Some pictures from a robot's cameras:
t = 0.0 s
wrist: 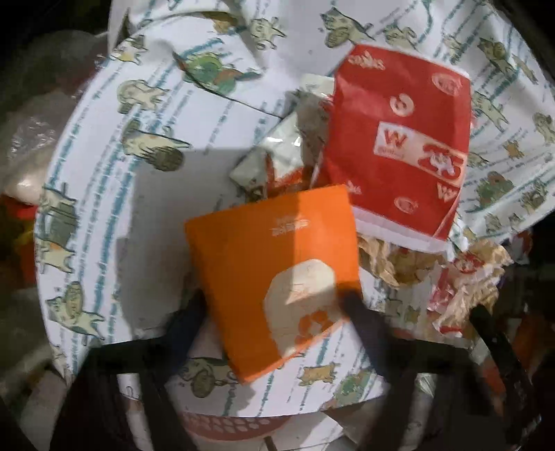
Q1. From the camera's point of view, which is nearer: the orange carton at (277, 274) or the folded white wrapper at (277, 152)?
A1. the orange carton

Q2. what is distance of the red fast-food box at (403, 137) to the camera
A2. 92 mm

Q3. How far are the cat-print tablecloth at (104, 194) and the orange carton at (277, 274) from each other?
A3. 127 mm

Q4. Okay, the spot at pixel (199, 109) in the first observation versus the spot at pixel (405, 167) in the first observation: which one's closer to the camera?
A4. the spot at pixel (405, 167) in the first observation

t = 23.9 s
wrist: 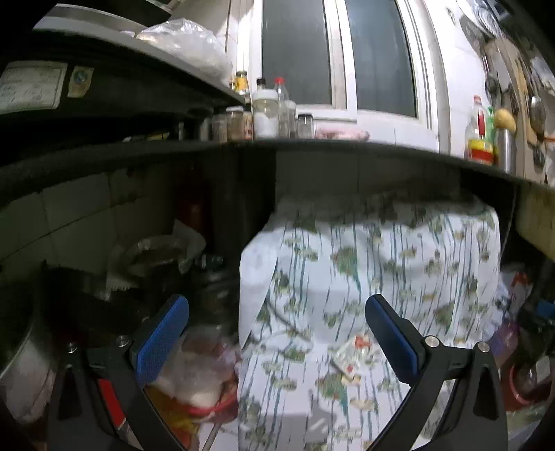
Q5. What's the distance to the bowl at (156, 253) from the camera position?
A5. 595 mm

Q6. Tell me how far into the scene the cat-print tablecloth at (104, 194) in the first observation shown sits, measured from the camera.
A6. 108 mm

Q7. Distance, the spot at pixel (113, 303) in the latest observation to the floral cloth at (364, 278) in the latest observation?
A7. 666 mm

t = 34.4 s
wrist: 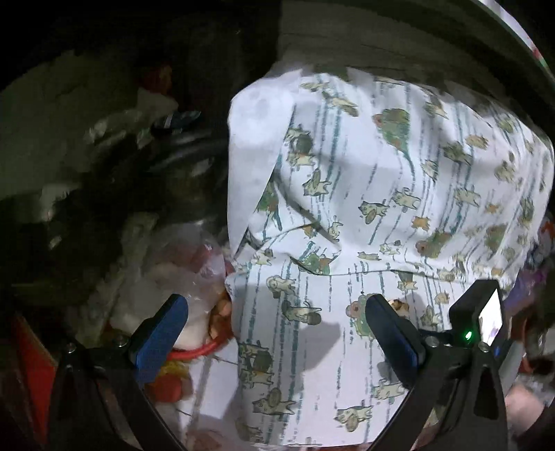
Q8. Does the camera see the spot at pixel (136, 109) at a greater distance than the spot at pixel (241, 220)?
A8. yep

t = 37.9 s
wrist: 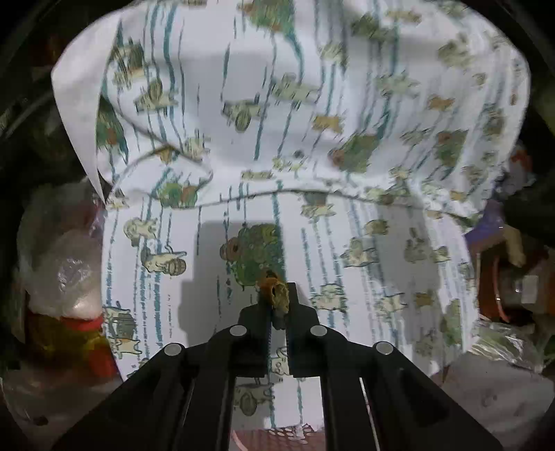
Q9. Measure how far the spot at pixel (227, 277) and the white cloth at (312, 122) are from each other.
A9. 203 mm

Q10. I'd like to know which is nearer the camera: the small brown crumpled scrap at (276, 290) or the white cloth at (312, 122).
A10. the small brown crumpled scrap

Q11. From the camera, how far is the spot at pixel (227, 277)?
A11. 219 mm

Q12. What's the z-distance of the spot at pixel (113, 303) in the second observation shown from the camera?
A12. 435 mm

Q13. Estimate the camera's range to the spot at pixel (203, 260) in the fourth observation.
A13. 221 mm

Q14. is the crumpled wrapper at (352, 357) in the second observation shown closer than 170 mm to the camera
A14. nope

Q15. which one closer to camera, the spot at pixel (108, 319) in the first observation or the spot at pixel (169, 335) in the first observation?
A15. the spot at pixel (169, 335) in the first observation

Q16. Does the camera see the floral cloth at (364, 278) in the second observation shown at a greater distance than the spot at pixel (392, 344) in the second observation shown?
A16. yep

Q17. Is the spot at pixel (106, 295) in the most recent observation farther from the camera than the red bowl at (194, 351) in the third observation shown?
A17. nope

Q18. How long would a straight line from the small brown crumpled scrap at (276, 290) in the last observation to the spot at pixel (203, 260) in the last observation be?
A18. 137 mm

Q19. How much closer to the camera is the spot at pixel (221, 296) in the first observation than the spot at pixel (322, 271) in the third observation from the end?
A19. 379 mm

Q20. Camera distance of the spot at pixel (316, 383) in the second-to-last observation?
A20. 223 mm

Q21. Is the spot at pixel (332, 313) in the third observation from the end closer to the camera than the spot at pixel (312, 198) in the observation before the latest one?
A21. nope

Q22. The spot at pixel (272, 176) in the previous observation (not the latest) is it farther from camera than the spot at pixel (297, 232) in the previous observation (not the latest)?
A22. nope

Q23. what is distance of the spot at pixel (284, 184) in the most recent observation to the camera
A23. 267 mm

